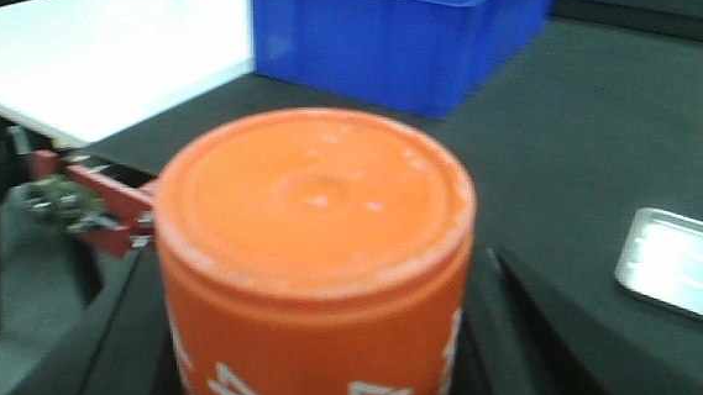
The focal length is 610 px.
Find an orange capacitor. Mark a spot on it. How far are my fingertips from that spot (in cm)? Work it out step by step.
Where the fingertips would meet: at (309, 274), depth: about 12.0 cm
Orange capacitor: at (314, 256), depth: about 7.6 cm
Forward = object depth - fingertip depth = 7.6 - 12.0 = -4.4 cm
Right of the fingertips: about 0.1 cm
Down from the fingertips: about -1.3 cm
Distance = sqrt(forward^2 + right^2 + down^2) = sqrt((-4.4)^2 + 0.1^2 + (-1.3)^2) = 4.6 cm
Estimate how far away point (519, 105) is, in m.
0.86
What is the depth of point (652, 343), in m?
0.47
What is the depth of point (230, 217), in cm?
8.2
